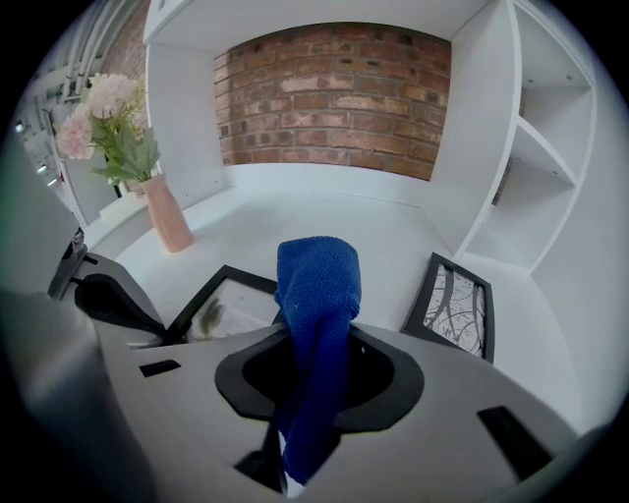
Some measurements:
Relative to the camera, pixel (282, 147) sits at a depth of 45 cm.
Looking at pixel (195, 168) and pixel (387, 328), the one further back is pixel (195, 168).
Taking pixel (207, 327) as the reference, pixel (330, 190) is farther away by 31 cm.
Looking through the camera, pixel (352, 157) is about 42 cm away.
The distance from the camera to pixel (207, 244) comes out to 22 cm.
From pixel (207, 327) to pixel (330, 190) it is 43 cm.
